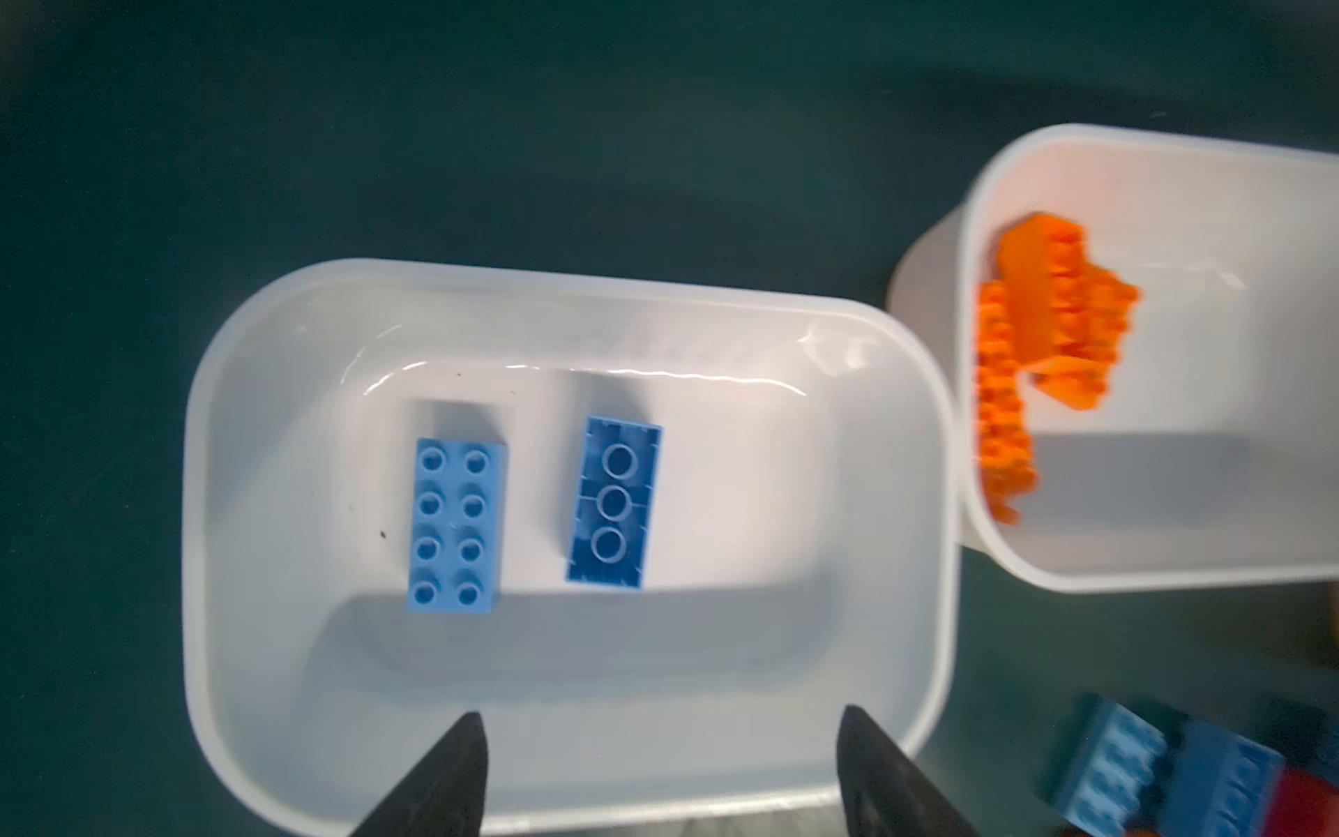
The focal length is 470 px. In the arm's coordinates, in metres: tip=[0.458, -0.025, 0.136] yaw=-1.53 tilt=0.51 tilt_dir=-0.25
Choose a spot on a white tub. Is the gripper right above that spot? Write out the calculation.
White tub: pixel (662, 702)
Going straight down, the gripper lands at: (625, 582)
Gap right in the picture ≈ 0.016 m
Gap up in the picture ≈ -0.051 m
Picture right, in the arm's axes = (cos(yaw), sin(yaw)) = (cos(-1.53), sin(-1.53)) = (0.041, -0.999)
Picture up, in the arm's axes = (-sin(yaw), cos(yaw)) = (0.999, 0.041)
Move = gap right × picture right + gap up × picture up = 0.016 × (0.041, -0.999) + (-0.051) × (0.999, 0.041) = (-0.050, -0.018) m
New position = tip + move = (0.458, -0.025) + (-0.050, -0.018) = (0.408, -0.043) m
Length of the move = √((-0.050)² + (-0.018)²) = 0.053 m
Lined up (within 0.02 m)? 0.053 ≥ 0.02, so no
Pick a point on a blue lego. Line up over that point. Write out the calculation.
Blue lego: pixel (457, 469)
Going straight down, the gripper lands at: (625, 582)
Gap right in the picture ≈ -0.065 m
Gap up in the picture ≈ 0.044 m
Picture right, in the arm's axes = (cos(yaw), sin(yaw)) = (cos(-1.53), sin(-1.53)) = (0.041, -0.999)
Picture up, in the arm's axes = (-sin(yaw), cos(yaw)) = (0.999, 0.041)
Move = gap right × picture right + gap up × picture up = -0.065 × (0.041, -0.999) + 0.044 × (0.999, 0.041) = (0.041, 0.067) m
New position = tip + move = (0.458, -0.025) + (0.041, 0.067) = (0.499, 0.042) m
Length of the move = √(0.041² + 0.067²) = 0.079 m
Lined up before moving (within 0.02 m)? 0.079 ≥ 0.02, so no
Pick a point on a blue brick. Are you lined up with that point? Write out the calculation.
Blue brick: pixel (1123, 745)
Going straight down, the gripper lands at: (625, 582)
Gap right in the picture ≈ 0.261 m
Gap up in the picture ≈ -0.096 m
Picture right, in the arm's axes = (cos(yaw), sin(yaw)) = (cos(-1.53), sin(-1.53)) = (0.041, -0.999)
Picture up, in the arm's axes = (-sin(yaw), cos(yaw)) = (0.999, 0.041)
Move = gap right × picture right + gap up × picture up = 0.261 × (0.041, -0.999) + (-0.096) × (0.999, 0.041) = (-0.085, -0.265) m
New position = tip + move = (0.458, -0.025) + (-0.085, -0.265) = (0.373, -0.290) m
Length of the move = √((-0.085)² + (-0.265)²) = 0.278 m
Lined up (within 0.02 m)? 0.278 ≥ 0.02, so no
